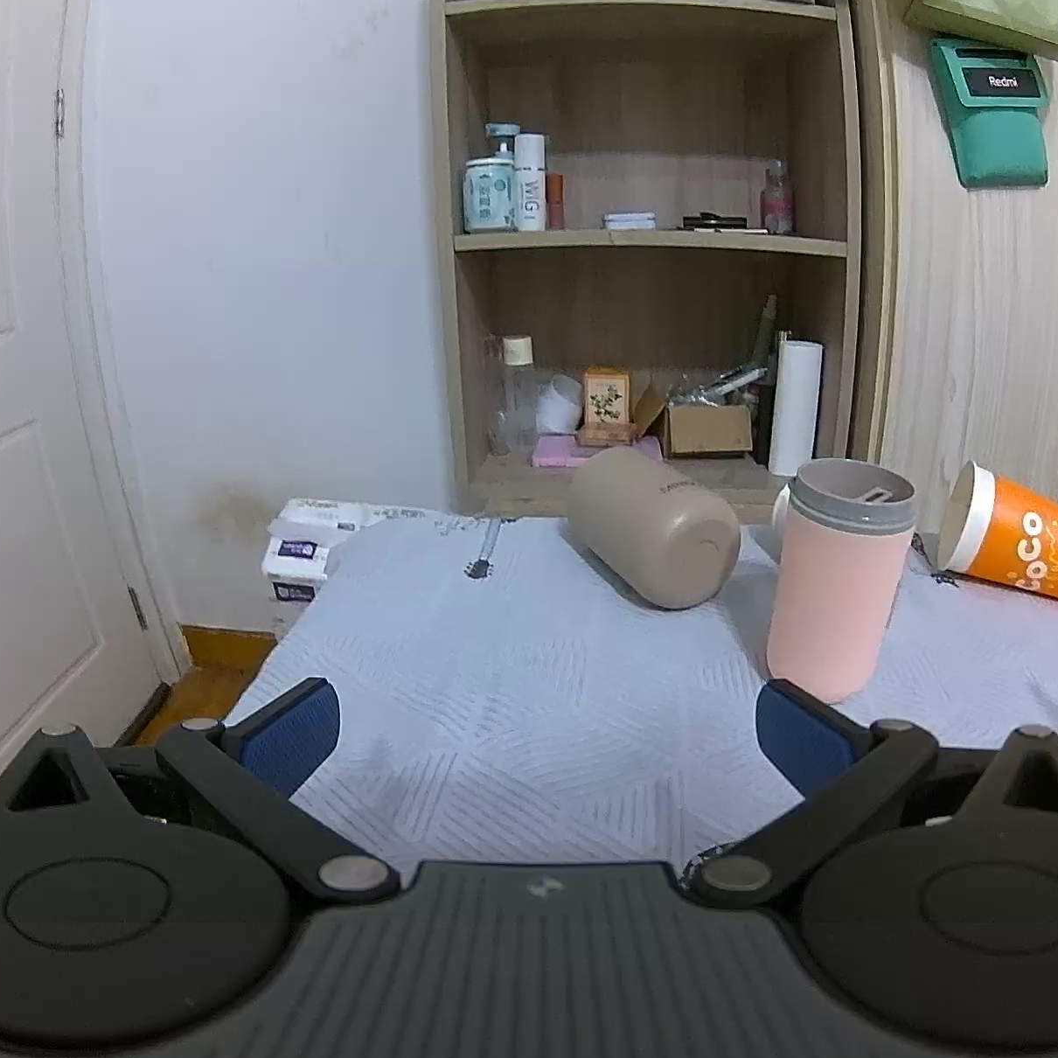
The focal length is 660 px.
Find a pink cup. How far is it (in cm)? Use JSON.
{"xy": [838, 583], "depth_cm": 26.7}
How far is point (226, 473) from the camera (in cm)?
125.3
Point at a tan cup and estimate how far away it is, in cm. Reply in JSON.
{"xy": [656, 526], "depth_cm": 36.4}
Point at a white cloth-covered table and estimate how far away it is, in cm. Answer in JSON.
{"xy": [533, 682], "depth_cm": 33.4}
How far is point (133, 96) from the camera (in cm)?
90.3
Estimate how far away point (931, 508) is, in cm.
69.5
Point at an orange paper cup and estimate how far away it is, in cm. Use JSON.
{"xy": [1026, 543], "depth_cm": 35.4}
